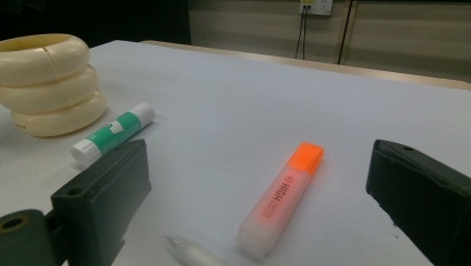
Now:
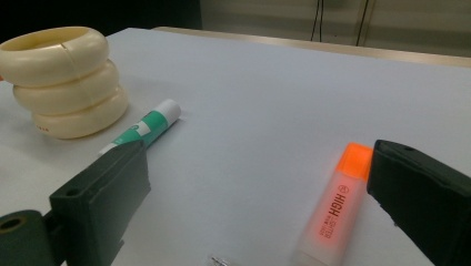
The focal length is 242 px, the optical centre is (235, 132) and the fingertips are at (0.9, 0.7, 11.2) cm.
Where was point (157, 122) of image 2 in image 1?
[130, 122]
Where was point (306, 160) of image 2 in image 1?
[263, 157]
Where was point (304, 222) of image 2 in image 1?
[254, 208]
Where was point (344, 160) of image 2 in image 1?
[295, 156]
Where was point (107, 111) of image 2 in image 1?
[84, 112]
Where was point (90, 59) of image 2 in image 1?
[70, 63]
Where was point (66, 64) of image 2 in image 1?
[46, 66]
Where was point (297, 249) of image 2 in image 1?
[240, 228]
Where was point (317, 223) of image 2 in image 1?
[261, 206]
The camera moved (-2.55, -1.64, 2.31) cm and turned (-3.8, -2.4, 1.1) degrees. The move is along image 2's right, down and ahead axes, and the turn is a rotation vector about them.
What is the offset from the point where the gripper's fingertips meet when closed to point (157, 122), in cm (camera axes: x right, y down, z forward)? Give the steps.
Same point in image 1: (130, 122)
Lens distortion: small
Corrected for the turn = (130, 122) rotated by (3.8, 2.4, -1.1) degrees = (141, 108)
Parallax in x = 141 - 157 = -16 px
Pixels from centre = 141 - 235 = -94 px
Depth = (focal length × move right - pixels from centre × move ahead) / parallax = (242 × (-2.55) - (-94) × 2.31) / (-16) = (-617.1 - (-217.14)) / (-16) = -399.96 / (-16) = 25.0 cm
Right of the camera = (x - centre x) × depth / focal length = (157 - 235) × 25.0 / 242 = -8.1 cm
Down from the camera = (y - centre y) × depth / focal length = (122 - 132) × 25.0 / 242 = -1.0 cm
Offset = (right, down, depth) - fingertips = (-8.1, -1.0, 25.0) - (0.9, 0.7, 11.2) = (-9.0, -1.7, 13.8) cm
Would the fingertips close on that exact spot? no
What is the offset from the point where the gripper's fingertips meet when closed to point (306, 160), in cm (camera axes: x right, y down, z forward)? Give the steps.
Same point in image 1: (263, 157)
Lens distortion: small
Corrected for the turn = (263, 157) rotated by (3.8, 2.4, -1.1) degrees = (274, 140)
Parallax in x = 274 - 306 = -32 px
Pixels from centre = 274 - 235 = 39 px
Depth = (focal length × move right - pixels from centre × move ahead) / parallax = (242 × (-2.55) - 39 × 2.31) / (-32) = (-617.1 - 90.09) / (-32) = -707.19 / (-32) = 22.1 cm
Right of the camera = (x - centre x) × depth / focal length = (306 - 235) × 22.1 / 242 = 6.5 cm
Down from the camera = (y - centre y) × depth / focal length = (160 - 132) × 22.1 / 242 = 2.6 cm
Offset = (right, down, depth) - fingertips = (6.5, 2.6, 22.1) - (0.9, 0.7, 11.2) = (5.6, 1.9, 10.9) cm
Would the fingertips close on that exact spot? no
